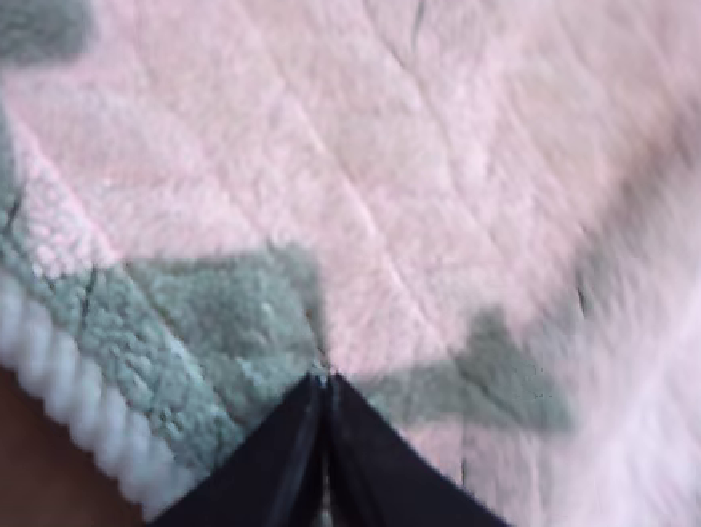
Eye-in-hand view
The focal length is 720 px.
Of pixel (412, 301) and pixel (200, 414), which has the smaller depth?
pixel (200, 414)
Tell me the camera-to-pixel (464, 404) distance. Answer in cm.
14.7
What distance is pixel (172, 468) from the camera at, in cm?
11.9
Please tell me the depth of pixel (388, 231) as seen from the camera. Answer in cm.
13.8
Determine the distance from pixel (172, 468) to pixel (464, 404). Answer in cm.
6.0
